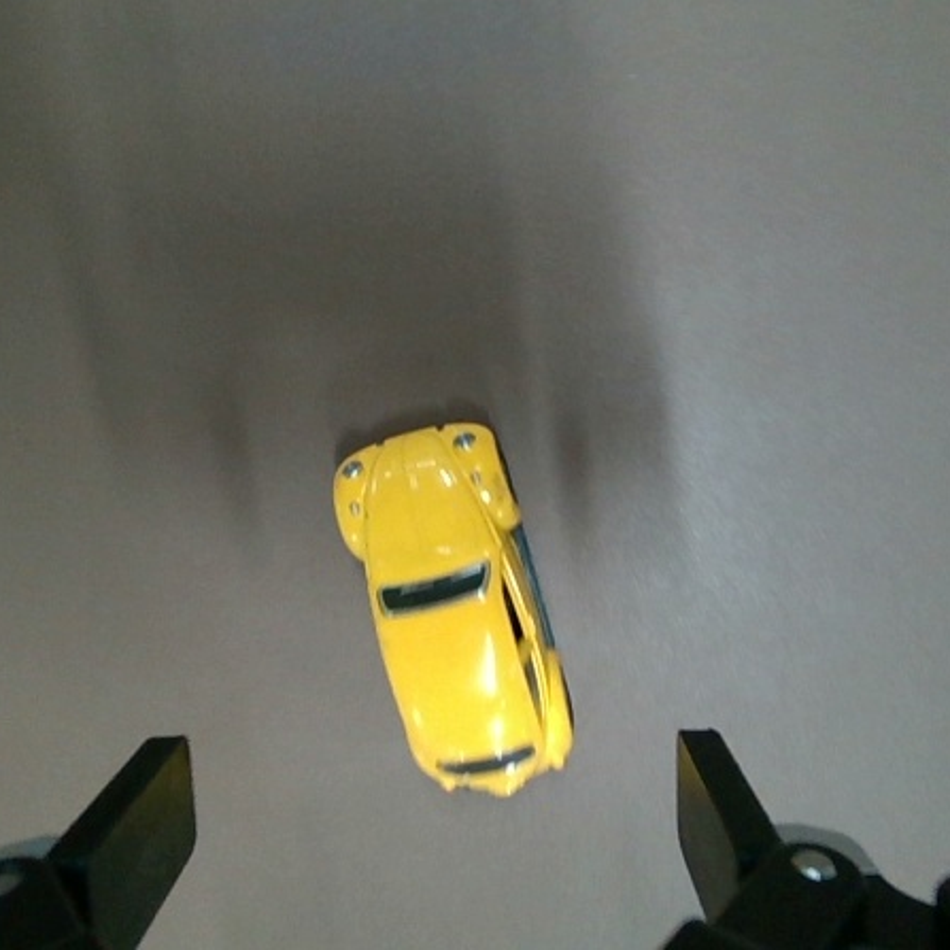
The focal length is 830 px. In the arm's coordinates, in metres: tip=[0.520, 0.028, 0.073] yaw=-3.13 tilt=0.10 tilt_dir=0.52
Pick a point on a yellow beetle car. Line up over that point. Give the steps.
Yellow beetle car: at (455, 604)
Spot straight below the gripper: (457, 671)
Error right in the image ≈ -0.001 m
Error up in the image ≈ 0.016 m
Image right, in the arm's axes = (cos(yaw), sin(yaw)) = (cos(-3.13), sin(-3.13)) = (-1.000, -0.012)
Image up, in the arm's axes = (-sin(yaw), cos(yaw)) = (0.012, -1.000)
Move = error right · image right + error up · image up = -0.001 · (-1.000, -0.012) + 0.016 · (0.012, -1.000) = (0.001, -0.016) m
New position = tip + move = (0.520, 0.028) + (0.001, -0.016) = (0.521, 0.012) m
Distance to move = √(0.001² + (-0.016)²) = 0.016 m
Lined up before moving (within 0.02 m)? 0.016 < 0.02, so yes
